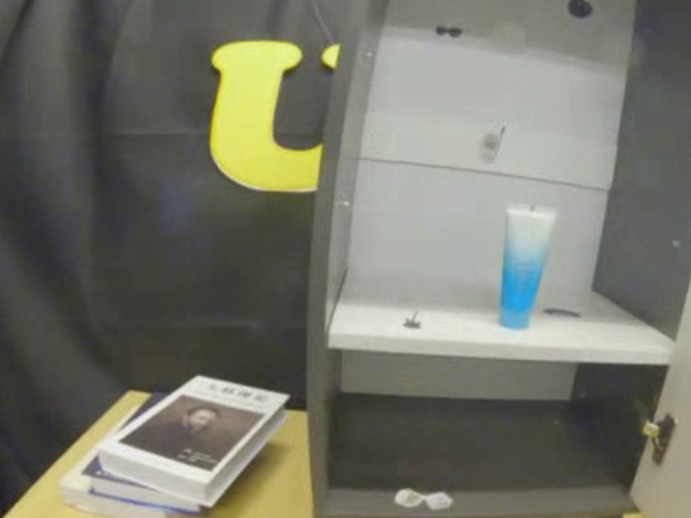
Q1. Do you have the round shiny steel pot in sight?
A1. No.

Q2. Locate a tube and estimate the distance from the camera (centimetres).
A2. <525, 266>, 50.6 centimeters

